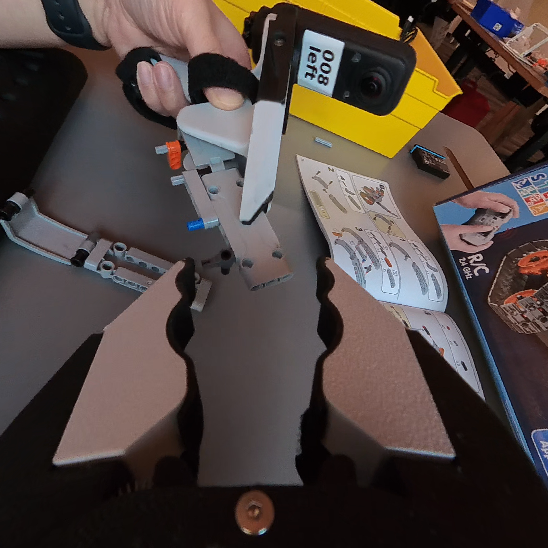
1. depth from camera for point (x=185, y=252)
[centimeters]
22.5
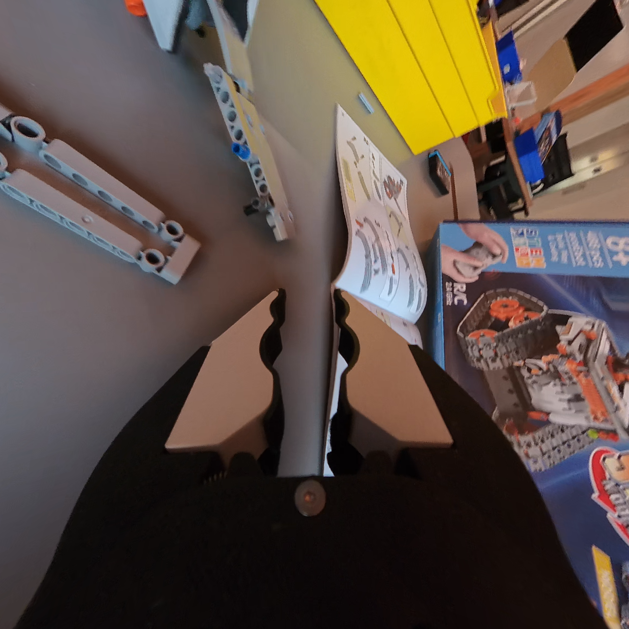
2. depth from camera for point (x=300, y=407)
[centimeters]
15.3
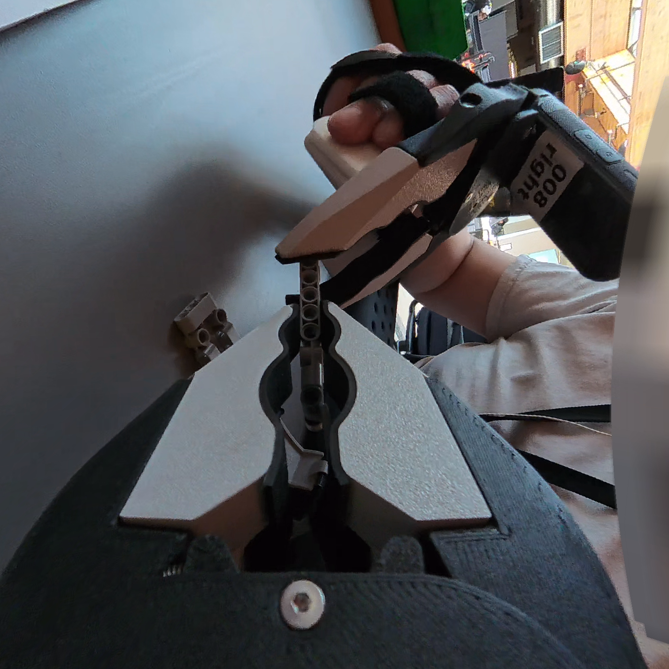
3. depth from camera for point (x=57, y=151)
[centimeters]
12.1
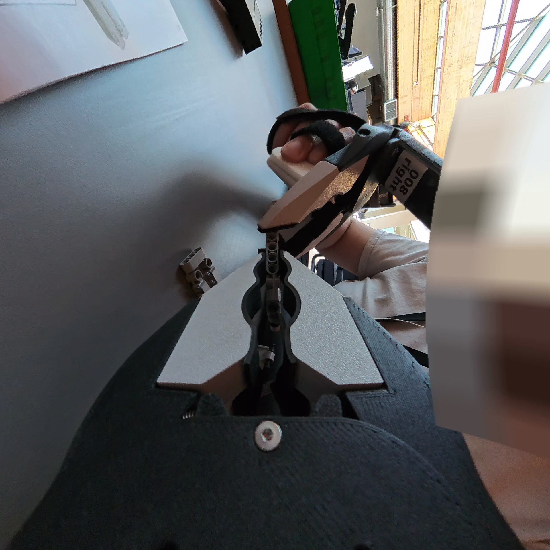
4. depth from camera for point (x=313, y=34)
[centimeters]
59.7
